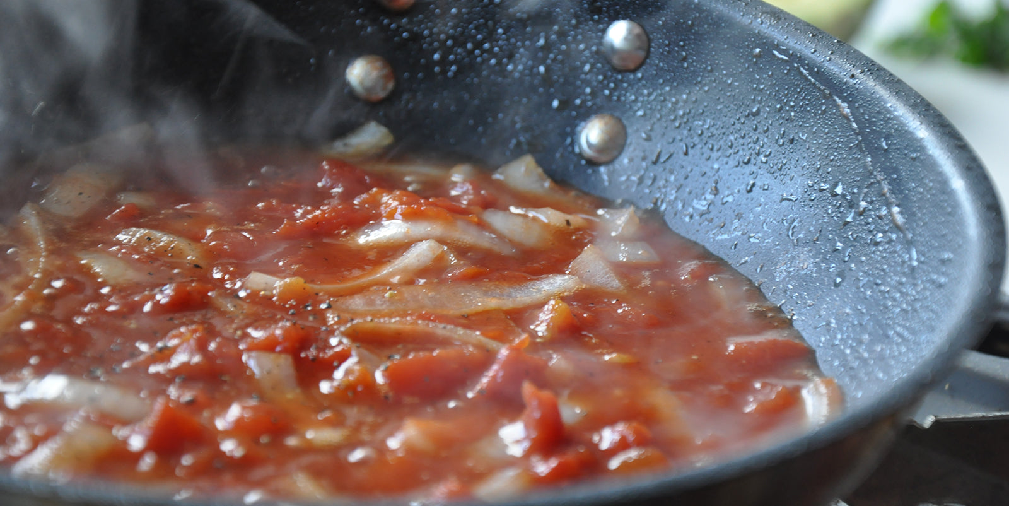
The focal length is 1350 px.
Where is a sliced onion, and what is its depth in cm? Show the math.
Position in the image: (459, 296)
Edges: (332, 304), (583, 286)
Size in pixels = sqrt((583 - 332)^2 + (304 - 286)^2) = 252 px
Physical size: about 5.9 cm
Distance = focal length * physical size / size in pixels = 1350 * 5.9 / 252 = 31.6 cm
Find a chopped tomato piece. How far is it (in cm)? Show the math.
Position in the image: (433, 371)
Edges: (384, 381), (490, 359)
Size in pixels = sqrt((490 - 384)^2 + (381 - 359)^2) = 108 px
Physical size: about 2.3 cm
Distance = focal length * physical size / size in pixels = 1350 * 2.3 / 108 = 28.7 cm
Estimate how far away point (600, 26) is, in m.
0.38
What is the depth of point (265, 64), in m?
0.40
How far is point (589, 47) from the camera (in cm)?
38.5
